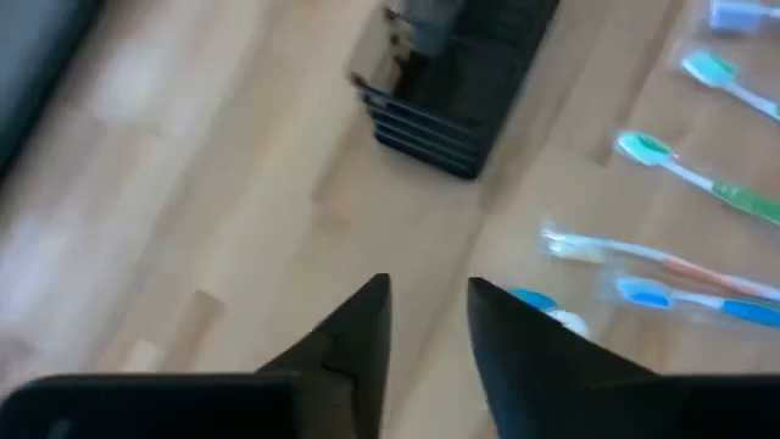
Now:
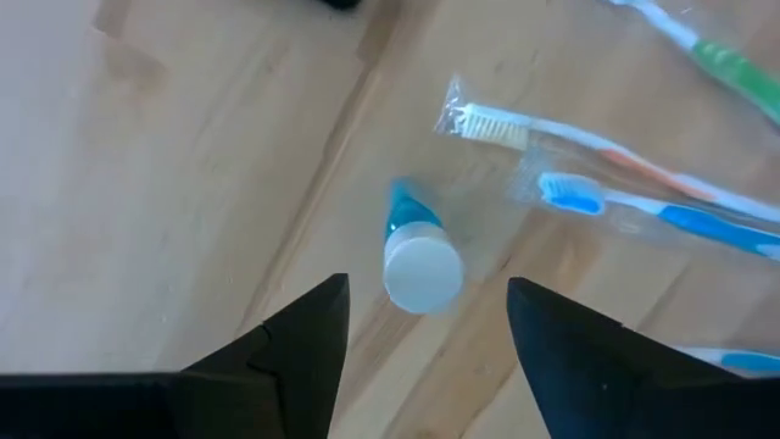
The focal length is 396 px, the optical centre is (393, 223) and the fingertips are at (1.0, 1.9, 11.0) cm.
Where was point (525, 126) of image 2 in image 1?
[601, 246]
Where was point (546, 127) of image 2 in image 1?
[617, 246]
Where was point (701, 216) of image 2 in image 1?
[756, 308]
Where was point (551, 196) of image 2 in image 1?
[629, 295]
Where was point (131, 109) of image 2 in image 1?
[326, 247]
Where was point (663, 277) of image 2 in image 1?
[741, 362]
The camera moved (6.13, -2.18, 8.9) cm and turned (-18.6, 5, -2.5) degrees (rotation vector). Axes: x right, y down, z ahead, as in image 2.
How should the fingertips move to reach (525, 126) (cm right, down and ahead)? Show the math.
In image 1: (601, 246)
Lens distortion: small
Corrected for the turn = (601, 246) rotated by (18.6, -5, 2.5) degrees = (566, 125)
Shift in x = 566 - 525 = 41 px
Pixels from centre = 566 - 393 = 173 px
Depth = (focal length × move right - pixels from centre × move ahead) / shift = (396 × 6.13 - 173 × 8.9) / 41 = (2427.48 - 1539.7) / 41 = 887.78 / 41 = 21.7 cm
Right of the camera = (x - centre x) × depth / focal length = (525 - 393) × 21.7 / 396 = 7.2 cm
Down from the camera = (y - centre y) × depth / focal length = (126 - 223) × 21.7 / 396 = -5.3 cm
Offset = (right, down, depth) - fingertips = (7.2, -5.3, 21.7) - (1.0, 1.9, 11.0) = (6.2, -7.2, 10.7) cm
Between the fingers? no
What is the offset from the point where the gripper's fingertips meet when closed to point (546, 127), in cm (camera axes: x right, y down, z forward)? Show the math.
In image 1: (617, 246)
Lens distortion: small
Corrected for the turn = (617, 246) rotated by (18.6, -5, 2.5) degrees = (581, 126)
Shift in x = 581 - 546 = 35 px
Pixels from centre = 581 - 393 = 188 px
Depth = (focal length × move right - pixels from centre × move ahead) / shift = (396 × 6.13 - 188 × 8.9) / 35 = (2427.48 - 1673.2) / 35 = 754.28 / 35 = 21.6 cm
Right of the camera = (x - centre x) × depth / focal length = (546 - 393) × 21.6 / 396 = 8.3 cm
Down from the camera = (y - centre y) × depth / focal length = (127 - 223) × 21.6 / 396 = -5.2 cm
Offset = (right, down, depth) - fingertips = (8.3, -5.2, 21.6) - (1.0, 1.9, 11.0) = (7.3, -7.1, 10.6) cm
Between the fingers? no
